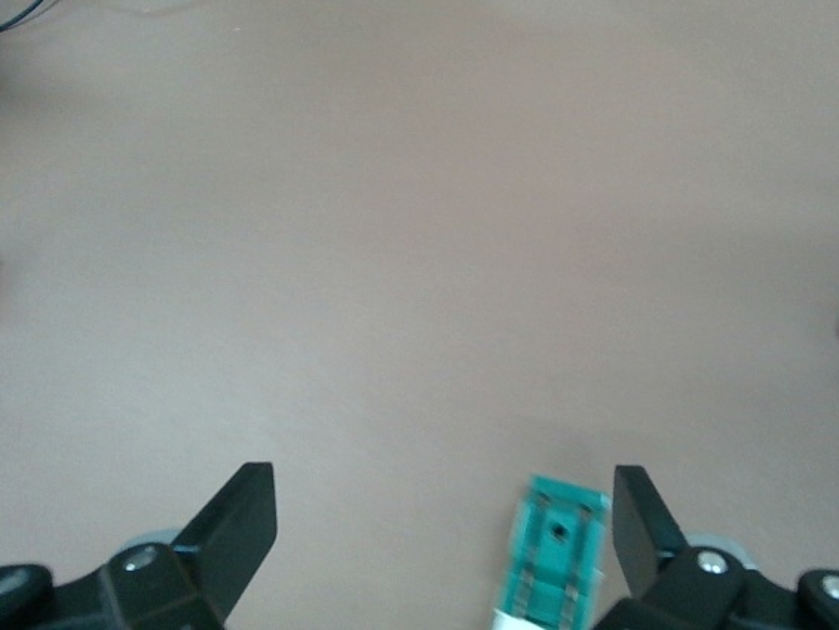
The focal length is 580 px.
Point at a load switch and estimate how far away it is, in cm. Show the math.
Position in the image: (557, 557)
Endpoints: (510, 551), (599, 569)
Apparent span = √((599 - 510)² + (569 - 551)²) = 91 px
True span ≈ 4.3 cm
Distance from the camera = focal length · true span / apparent span = 580 · 4.3 / 91 = 27.4 cm
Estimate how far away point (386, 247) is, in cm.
43.9
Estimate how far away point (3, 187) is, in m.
0.54
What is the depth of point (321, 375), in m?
0.39
